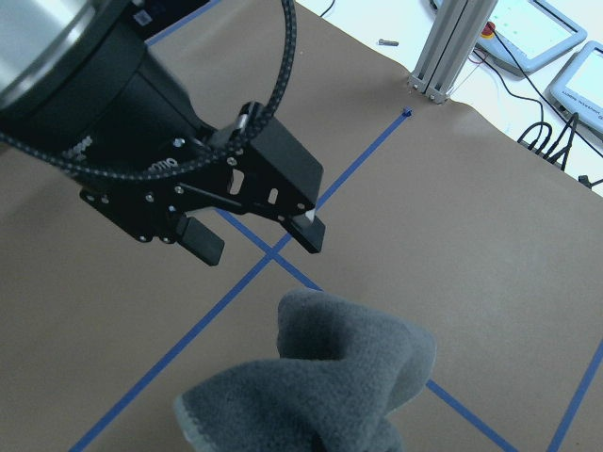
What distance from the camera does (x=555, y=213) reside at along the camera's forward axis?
2.082ft

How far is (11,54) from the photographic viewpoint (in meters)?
0.168

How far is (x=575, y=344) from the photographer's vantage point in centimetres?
54.7

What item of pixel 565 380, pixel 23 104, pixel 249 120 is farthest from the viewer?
pixel 565 380

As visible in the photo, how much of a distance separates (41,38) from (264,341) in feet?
1.342

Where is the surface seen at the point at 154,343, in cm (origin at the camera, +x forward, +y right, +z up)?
(50.4, -17.2, -13.7)

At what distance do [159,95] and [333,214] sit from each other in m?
0.404

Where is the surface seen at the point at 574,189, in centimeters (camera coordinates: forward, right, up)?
(65.7, 41.0, 5.3)

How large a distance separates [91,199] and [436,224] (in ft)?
1.554

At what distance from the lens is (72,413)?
1.521 feet

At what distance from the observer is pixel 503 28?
91.7 cm

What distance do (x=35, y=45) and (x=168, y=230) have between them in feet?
0.417

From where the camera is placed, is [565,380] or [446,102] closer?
[565,380]

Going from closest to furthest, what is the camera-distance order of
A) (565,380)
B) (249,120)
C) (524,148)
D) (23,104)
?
1. (23,104)
2. (249,120)
3. (565,380)
4. (524,148)

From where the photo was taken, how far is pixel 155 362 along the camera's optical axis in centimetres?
49.5

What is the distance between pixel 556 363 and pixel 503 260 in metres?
0.140

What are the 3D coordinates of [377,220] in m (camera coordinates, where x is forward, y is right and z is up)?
(0.604, 0.104, 0.005)

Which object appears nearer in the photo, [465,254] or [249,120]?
[249,120]

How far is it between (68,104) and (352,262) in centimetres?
43.0

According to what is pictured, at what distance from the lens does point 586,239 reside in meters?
0.619

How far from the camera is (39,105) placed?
0.602 feet

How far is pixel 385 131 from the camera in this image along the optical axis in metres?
0.677

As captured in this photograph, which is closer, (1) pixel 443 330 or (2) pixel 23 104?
(2) pixel 23 104
